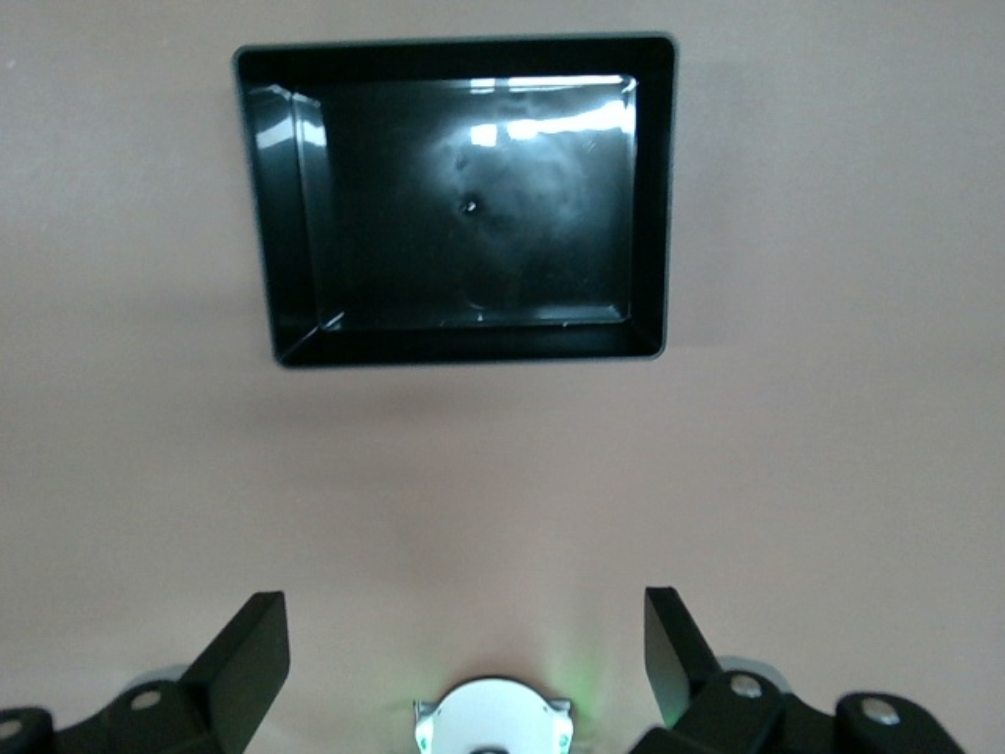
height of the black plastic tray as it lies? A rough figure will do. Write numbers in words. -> Seventy-eight millimetres.
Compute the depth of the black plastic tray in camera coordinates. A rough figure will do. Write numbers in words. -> Five hundred sixty millimetres.
